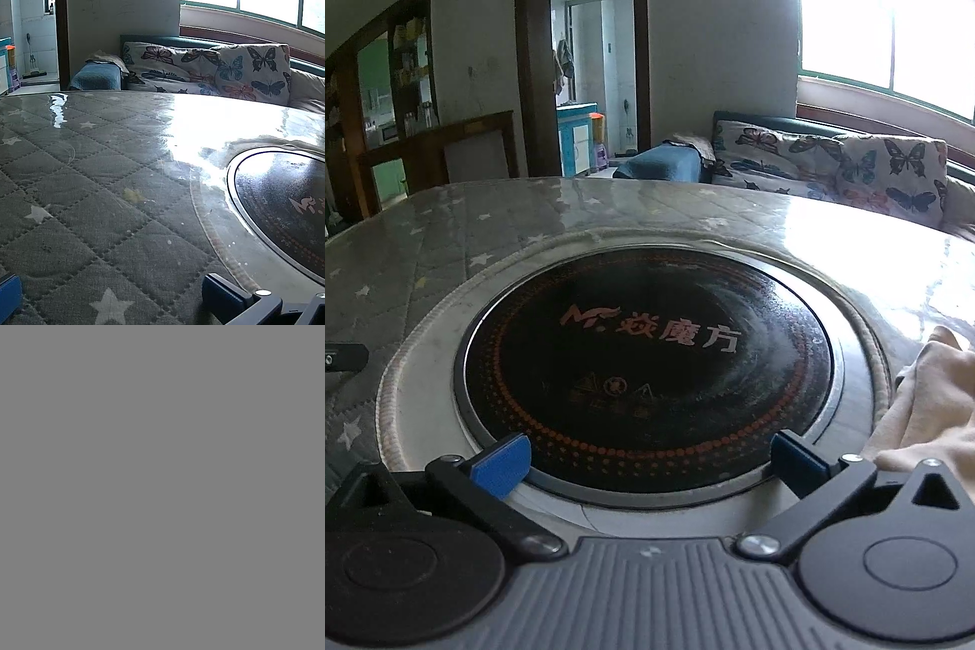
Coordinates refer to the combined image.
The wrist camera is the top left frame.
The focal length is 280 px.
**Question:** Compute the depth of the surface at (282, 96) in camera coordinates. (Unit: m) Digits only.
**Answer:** 1.786

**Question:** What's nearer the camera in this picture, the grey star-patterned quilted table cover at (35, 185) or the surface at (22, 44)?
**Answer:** grey star-patterned quilted table cover at (35, 185)

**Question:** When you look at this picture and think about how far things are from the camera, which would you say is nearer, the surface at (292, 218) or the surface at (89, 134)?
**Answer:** surface at (292, 218)

